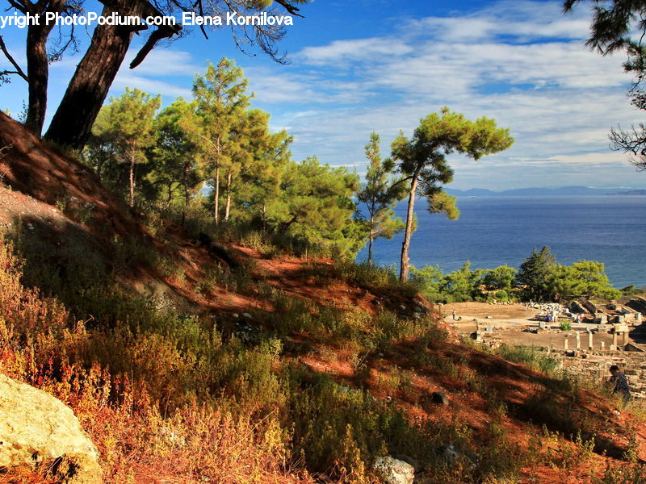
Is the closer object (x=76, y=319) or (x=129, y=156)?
(x=76, y=319)

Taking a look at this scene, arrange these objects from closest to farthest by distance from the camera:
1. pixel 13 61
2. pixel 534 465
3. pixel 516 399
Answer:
1. pixel 534 465
2. pixel 516 399
3. pixel 13 61

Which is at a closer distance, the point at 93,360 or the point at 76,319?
the point at 93,360

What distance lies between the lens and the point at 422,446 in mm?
3833

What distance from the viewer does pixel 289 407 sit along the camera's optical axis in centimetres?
387

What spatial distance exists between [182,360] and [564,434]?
16.8 feet

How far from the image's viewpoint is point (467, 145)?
19.3m

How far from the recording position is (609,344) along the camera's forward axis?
1100 inches

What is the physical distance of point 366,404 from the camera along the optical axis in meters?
4.36

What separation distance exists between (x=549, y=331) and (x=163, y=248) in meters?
29.9

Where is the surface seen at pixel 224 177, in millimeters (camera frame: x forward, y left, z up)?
(25982, 5939, 3946)

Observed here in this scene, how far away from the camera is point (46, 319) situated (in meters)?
3.80

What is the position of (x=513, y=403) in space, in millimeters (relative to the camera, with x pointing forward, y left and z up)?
(6158, -2786, -2370)

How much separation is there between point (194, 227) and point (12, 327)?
665 centimetres

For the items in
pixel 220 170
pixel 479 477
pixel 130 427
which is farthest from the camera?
pixel 220 170

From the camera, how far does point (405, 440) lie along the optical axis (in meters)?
3.85

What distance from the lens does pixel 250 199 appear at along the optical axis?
102 feet

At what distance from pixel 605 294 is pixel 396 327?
56912mm

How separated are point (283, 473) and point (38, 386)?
1864 mm

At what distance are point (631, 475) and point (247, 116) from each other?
23891 mm

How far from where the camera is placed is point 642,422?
7.42m

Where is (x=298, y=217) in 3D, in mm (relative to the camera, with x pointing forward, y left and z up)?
(28069, 1610, 1625)

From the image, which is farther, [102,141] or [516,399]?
[102,141]
